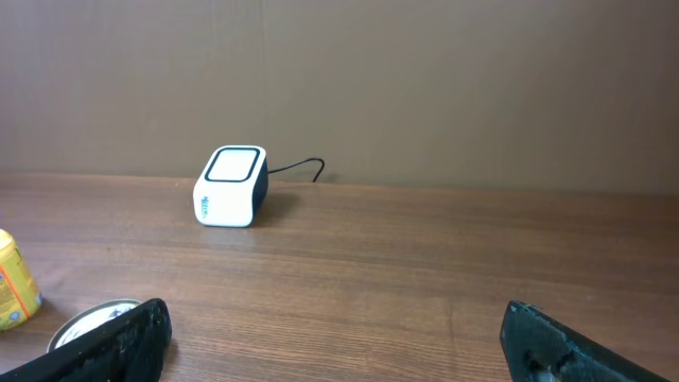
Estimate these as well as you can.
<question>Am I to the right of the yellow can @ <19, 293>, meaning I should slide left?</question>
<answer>yep</answer>
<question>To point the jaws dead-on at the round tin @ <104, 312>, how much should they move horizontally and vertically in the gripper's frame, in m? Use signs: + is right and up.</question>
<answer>(-0.212, -0.159)</answer>
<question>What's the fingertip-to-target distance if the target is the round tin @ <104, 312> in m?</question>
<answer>0.311</answer>
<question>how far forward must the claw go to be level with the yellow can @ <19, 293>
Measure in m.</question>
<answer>0.191</answer>
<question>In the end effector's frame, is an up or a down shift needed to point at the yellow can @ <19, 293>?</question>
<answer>down</answer>
